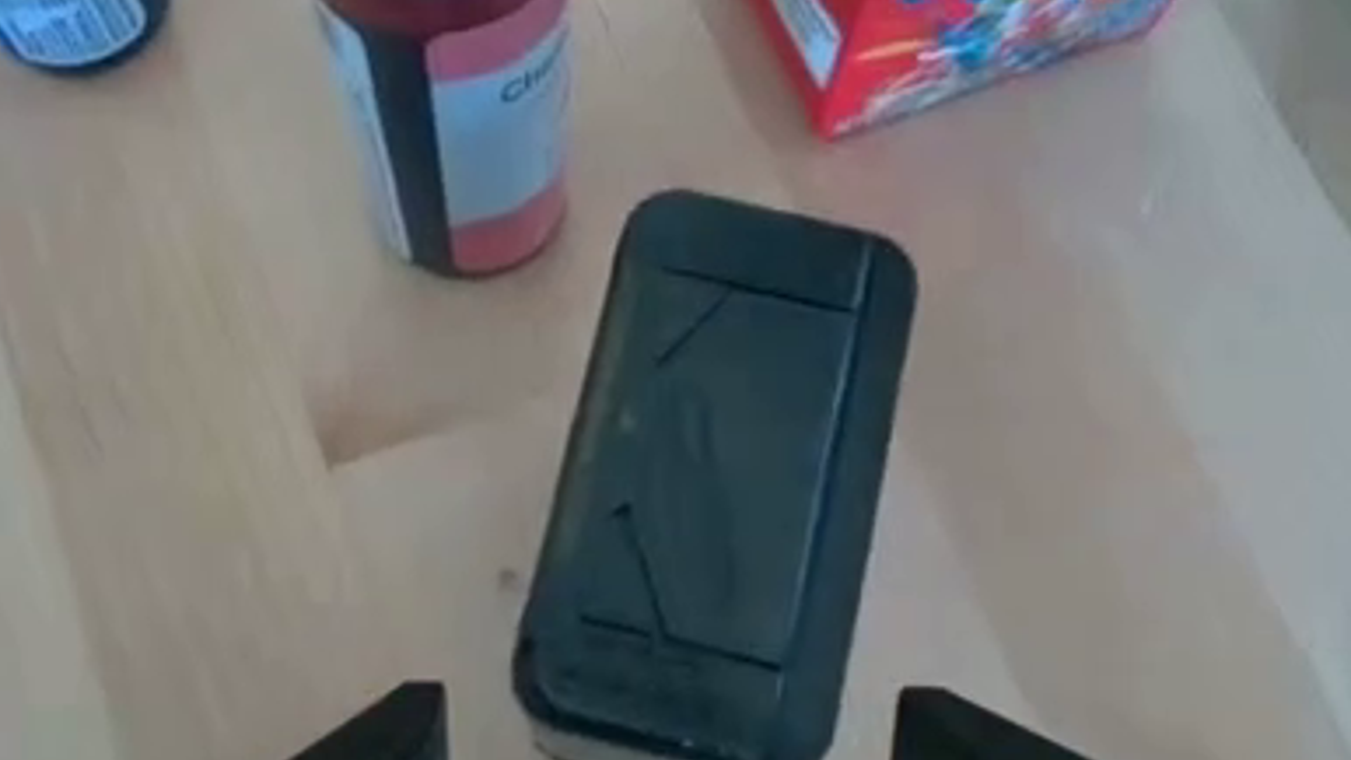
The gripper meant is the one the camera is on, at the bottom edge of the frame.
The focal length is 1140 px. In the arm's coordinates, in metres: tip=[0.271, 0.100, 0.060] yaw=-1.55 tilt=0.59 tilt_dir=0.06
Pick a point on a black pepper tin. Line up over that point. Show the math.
Black pepper tin: at (712, 523)
Going straight down, the gripper lands at: (685, 735)
Error right in the image ≈ 0.002 m
Error up in the image ≈ 0.020 m
Image right, in the arm's axes = (cos(yaw), sin(yaw)) = (cos(-1.55), sin(-1.55)) = (0.021, -1.000)
Image up, in the arm's axes = (-sin(yaw), cos(yaw)) = (1.000, 0.021)
Move = error right × image right + error up × image up = 0.002 × (0.021, -1.000) + 0.020 × (1.000, 0.021) = (0.020, -0.002) m
New position = tip + move = (0.271, 0.100) + (0.020, -0.002) = (0.291, 0.098) m
Distance to move = √(0.020² + (-0.002)²) = 0.02010 m
Already lined up (within 0.02 m)? 0.02010 ≥ 0.02, so no
